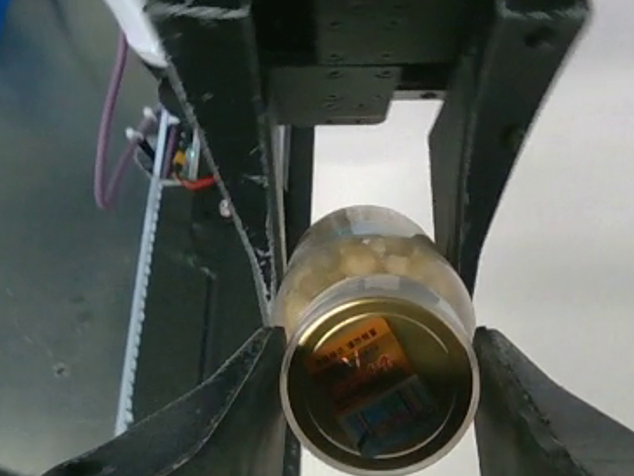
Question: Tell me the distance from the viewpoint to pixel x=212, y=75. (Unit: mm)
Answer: 159 millimeters

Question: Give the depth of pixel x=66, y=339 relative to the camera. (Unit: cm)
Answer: 62 centimeters

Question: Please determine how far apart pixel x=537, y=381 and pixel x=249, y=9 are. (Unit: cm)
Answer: 10 centimeters

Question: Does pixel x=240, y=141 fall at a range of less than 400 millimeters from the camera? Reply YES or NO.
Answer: YES

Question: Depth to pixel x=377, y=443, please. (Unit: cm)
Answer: 14 centimeters

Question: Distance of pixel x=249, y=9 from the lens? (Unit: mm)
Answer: 149 millimeters

